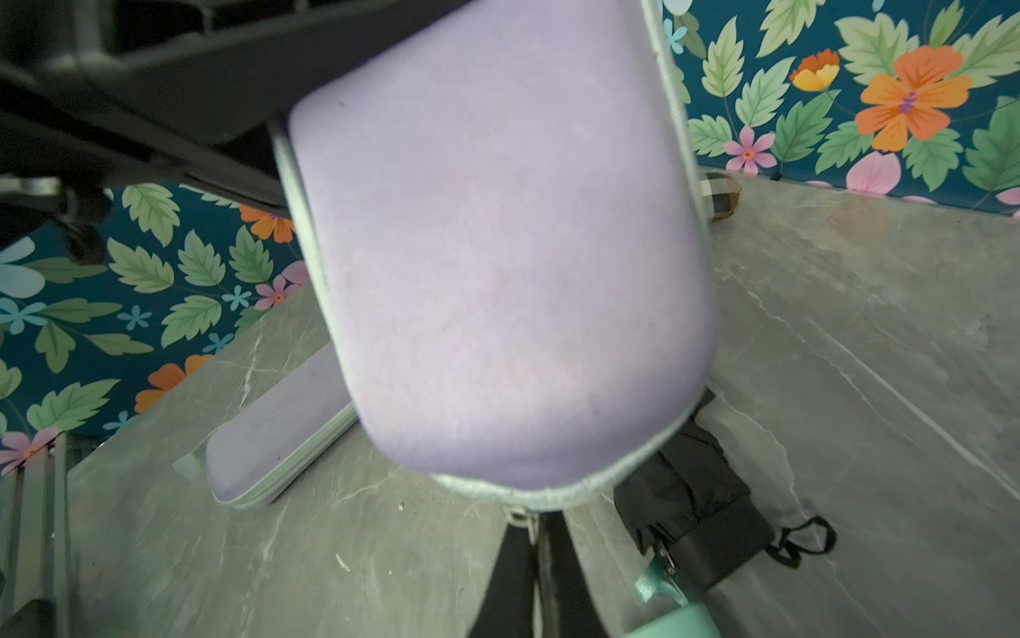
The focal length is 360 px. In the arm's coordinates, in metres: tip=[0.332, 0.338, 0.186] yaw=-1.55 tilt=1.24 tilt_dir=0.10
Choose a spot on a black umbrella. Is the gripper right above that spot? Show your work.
Black umbrella: pixel (695, 514)
Going straight down, the gripper lands at: (528, 514)
Error right in the picture ≈ 0.063 m
Error up in the picture ≈ 0.032 m
Picture right, in the arm's axes = (cos(yaw), sin(yaw)) = (cos(-1.55), sin(-1.55)) = (0.021, -1.000)
Picture up, in the arm's axes = (-sin(yaw), cos(yaw)) = (1.000, 0.021)
Move = error right × picture right + error up × picture up = 0.063 × (0.021, -1.000) + 0.032 × (1.000, 0.021) = (0.033, -0.062) m
Goal = tip + move = (0.332, 0.338) + (0.033, -0.062) = (0.365, 0.276) m
Distance to move = √(0.033² + (-0.062)²) = 0.070 m
Lined up (within 0.02 m)? 0.070 ≥ 0.02, so no
